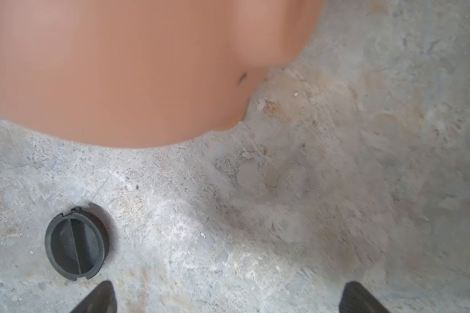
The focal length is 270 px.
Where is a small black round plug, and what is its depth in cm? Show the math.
Pixel: (76, 245)
Edges: (73, 209), (80, 277)
Span in the image = √((80 - 73)² + (277 - 209)²) = 68 px
Actual span ≈ 3.4 cm
Distance = focal length × actual span / span in the image = 270 × 3.4 / 68 = 13.5 cm
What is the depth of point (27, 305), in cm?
16.0
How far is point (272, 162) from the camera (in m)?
0.130
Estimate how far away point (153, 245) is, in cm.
14.3
